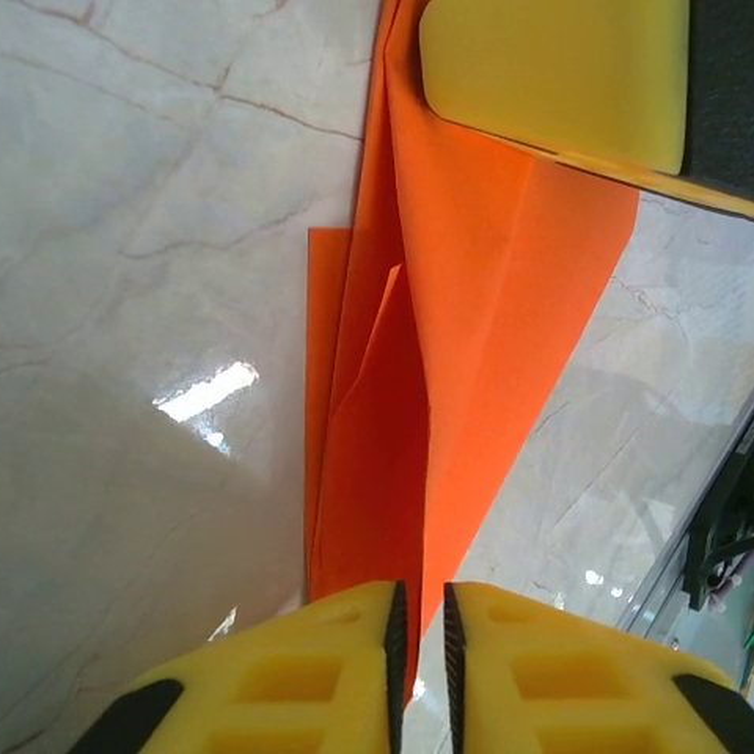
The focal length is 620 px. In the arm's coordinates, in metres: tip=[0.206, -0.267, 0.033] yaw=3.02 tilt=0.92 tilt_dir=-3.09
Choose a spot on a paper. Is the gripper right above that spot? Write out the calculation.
Paper: at (461, 314)
Going straight down, the gripper lands at: (357, 578)
Offset right in the image ≈ 0.033 m
Offset up in the image ≈ 0.038 m
Image right, in the arm's axes = (cos(yaw), sin(yaw)) = (cos(3.02), sin(3.02)) = (-0.993, 0.121)
Image up, in the arm's axes = (-sin(yaw), cos(yaw)) = (-0.121, -0.993)
Move = offset right · image right + offset up · image up = 0.033 · (-0.993, 0.121) + 0.038 · (-0.121, -0.993) = (-0.037, -0.034) m
Target = tip + move = (0.206, -0.267) + (-0.037, -0.034) = (0.169, -0.301) m
Length of the move = √((-0.037)² + (-0.034)²) = 0.050 m
Lined up (within 0.02 m)? 0.050 ≥ 0.02, so no
